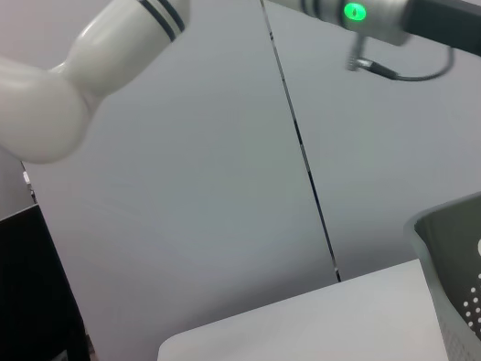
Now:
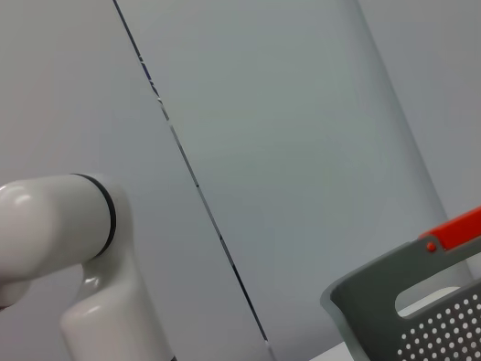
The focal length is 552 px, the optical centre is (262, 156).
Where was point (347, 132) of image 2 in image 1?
[453, 53]
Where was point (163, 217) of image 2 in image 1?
[247, 114]
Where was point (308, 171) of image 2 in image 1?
[402, 88]
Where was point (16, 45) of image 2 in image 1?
out of view
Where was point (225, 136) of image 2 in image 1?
[322, 40]
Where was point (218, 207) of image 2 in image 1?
[303, 111]
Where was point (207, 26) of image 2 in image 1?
out of view
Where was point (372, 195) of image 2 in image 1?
[466, 122]
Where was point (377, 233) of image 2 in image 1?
[462, 162]
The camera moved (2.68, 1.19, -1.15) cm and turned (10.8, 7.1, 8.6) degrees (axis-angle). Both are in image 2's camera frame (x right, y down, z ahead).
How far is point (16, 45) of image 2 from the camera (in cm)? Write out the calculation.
Match in image 1: out of view, so can't triangulate
Depth by eye ≈ 76.7 cm
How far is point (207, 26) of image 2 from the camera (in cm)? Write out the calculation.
Match in image 1: out of view, so can't triangulate
Depth by eye ≈ 81.1 cm
